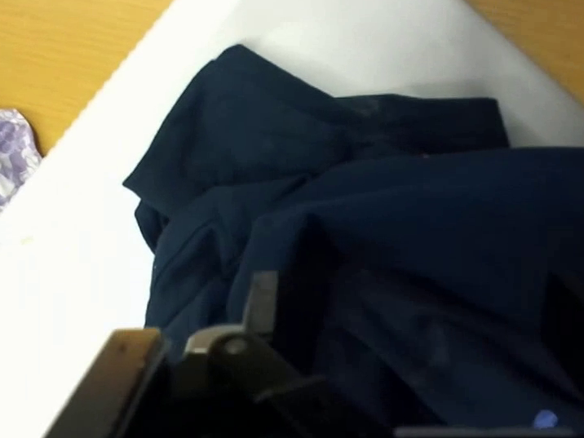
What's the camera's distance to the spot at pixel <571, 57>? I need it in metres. ~0.403 m
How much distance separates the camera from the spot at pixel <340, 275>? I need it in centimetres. ~19.3 cm
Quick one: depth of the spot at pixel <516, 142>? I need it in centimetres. ~25.5 cm
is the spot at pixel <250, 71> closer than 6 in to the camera nope
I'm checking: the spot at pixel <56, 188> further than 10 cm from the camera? yep
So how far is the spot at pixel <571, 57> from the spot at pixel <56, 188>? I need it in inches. ~13.2 in
